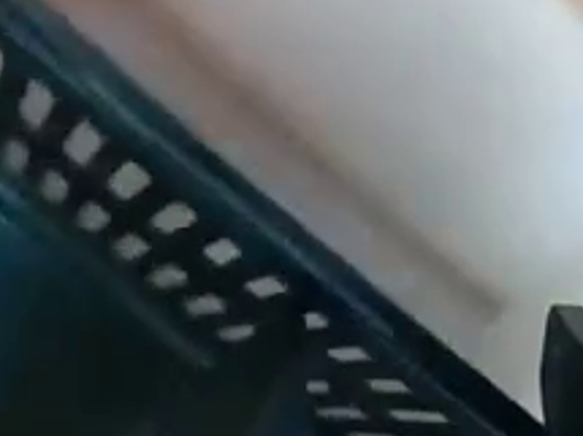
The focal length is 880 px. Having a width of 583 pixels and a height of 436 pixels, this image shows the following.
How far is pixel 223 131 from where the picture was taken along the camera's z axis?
5.29 inches

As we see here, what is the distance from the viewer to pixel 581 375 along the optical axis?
3.57 inches

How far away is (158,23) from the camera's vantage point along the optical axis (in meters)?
0.127

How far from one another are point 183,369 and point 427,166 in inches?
2.32

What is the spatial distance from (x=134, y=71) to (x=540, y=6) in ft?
0.195

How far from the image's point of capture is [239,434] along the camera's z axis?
2.81 inches

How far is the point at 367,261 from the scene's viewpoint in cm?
14.4

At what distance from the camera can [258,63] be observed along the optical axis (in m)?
0.128

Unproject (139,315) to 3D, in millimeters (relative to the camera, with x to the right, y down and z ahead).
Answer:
(-26, 17, 156)

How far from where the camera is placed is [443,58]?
0.409ft

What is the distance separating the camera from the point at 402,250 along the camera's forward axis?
14.2 centimetres

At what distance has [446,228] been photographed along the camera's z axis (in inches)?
5.46

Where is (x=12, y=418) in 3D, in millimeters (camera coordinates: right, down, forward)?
(-50, 36, 161)

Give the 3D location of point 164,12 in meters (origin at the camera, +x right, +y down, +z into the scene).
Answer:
(-0.018, -0.030, 0.126)
